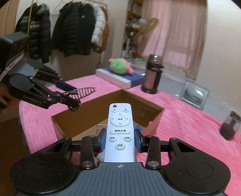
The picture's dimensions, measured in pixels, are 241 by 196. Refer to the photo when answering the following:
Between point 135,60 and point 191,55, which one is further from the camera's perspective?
point 135,60

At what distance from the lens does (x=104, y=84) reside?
0.838 metres

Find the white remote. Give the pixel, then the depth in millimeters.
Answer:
(120, 132), 132 millimeters

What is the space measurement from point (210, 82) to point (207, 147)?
102.0 cm

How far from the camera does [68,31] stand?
94.8 centimetres

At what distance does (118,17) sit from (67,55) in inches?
48.53

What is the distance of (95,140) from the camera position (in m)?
0.093

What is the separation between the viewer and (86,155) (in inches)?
2.53

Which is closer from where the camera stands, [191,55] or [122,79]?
[122,79]

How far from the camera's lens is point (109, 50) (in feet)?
6.039

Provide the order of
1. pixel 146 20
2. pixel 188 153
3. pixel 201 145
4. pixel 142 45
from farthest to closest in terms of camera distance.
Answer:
pixel 142 45
pixel 146 20
pixel 201 145
pixel 188 153

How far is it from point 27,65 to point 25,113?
0.436m

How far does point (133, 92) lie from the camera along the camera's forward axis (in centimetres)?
78.6

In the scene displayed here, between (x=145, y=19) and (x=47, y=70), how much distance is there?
2.524m

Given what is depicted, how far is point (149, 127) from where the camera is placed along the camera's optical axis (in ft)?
1.015

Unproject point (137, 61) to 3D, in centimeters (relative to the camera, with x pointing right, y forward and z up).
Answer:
(35.8, 225.4, 90.1)

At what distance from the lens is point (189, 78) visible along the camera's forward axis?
1628mm

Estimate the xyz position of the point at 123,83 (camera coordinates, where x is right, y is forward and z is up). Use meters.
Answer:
(0.023, 0.806, 0.146)
